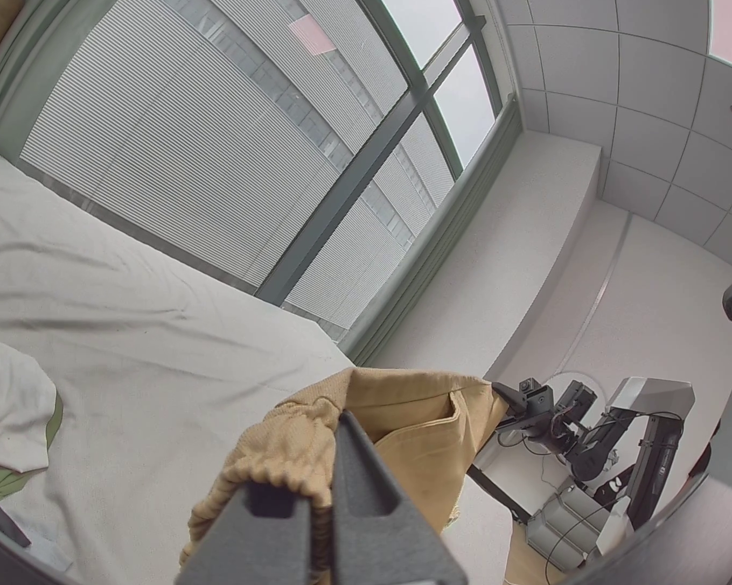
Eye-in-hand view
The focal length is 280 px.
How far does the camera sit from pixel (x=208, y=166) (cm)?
It's about 98.8 cm away.
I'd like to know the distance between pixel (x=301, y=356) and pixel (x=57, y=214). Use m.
roughly 0.971 m
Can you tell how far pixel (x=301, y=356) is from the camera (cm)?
106.2 cm, roughly.
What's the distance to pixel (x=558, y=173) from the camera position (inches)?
Depth: 81.1 in.
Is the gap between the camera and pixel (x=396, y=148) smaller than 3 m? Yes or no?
yes
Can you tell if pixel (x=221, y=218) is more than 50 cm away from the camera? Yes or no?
yes
